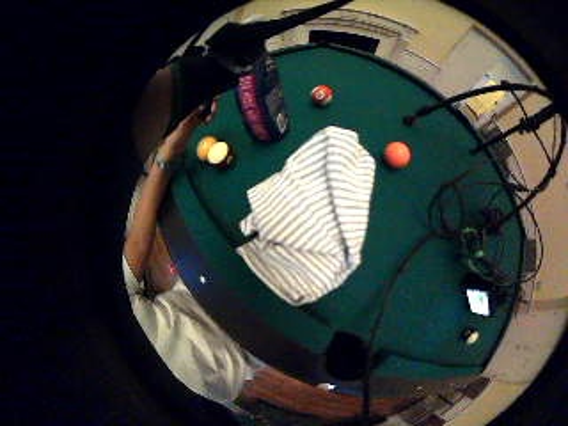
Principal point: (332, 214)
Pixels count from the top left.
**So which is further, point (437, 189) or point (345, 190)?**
Point (437, 189)

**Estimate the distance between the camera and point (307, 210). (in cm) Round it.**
21 cm

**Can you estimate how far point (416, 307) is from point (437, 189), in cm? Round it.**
29 cm

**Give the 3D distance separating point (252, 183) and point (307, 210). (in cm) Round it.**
14 cm

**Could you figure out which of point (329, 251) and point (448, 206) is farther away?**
Point (448, 206)

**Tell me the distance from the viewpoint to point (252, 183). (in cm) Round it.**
25 cm

